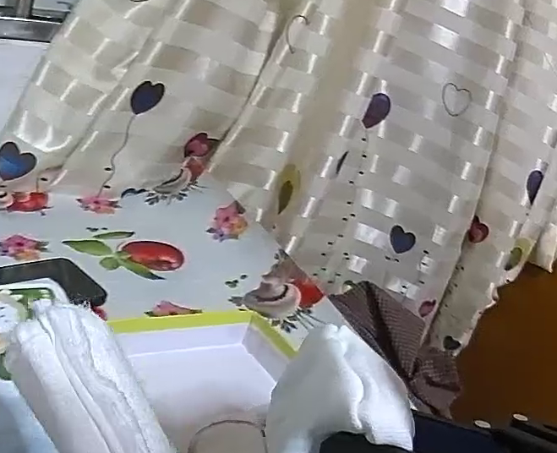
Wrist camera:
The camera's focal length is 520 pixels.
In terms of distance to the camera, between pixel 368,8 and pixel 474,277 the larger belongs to pixel 474,277.
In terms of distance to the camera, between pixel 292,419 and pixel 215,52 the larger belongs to pixel 215,52.
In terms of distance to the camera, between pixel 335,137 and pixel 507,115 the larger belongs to pixel 507,115.
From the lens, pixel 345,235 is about 91.2 cm away.
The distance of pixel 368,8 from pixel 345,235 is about 40.0 cm.
